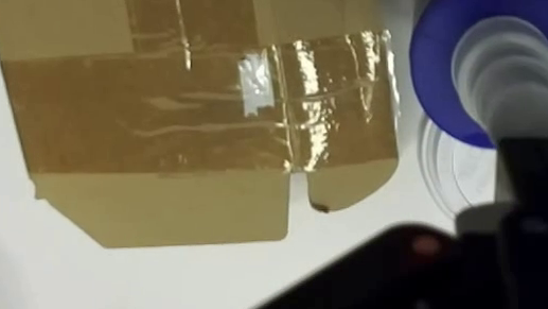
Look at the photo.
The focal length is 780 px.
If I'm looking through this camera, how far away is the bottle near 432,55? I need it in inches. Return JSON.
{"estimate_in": 8.3}
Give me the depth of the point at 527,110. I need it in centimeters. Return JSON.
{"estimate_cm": 16.6}
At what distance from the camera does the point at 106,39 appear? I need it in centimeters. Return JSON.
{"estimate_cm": 31.0}
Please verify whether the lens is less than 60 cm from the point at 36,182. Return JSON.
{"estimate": true}
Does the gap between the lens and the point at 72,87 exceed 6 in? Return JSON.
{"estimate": true}
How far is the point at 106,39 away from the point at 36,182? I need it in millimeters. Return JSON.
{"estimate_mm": 72}
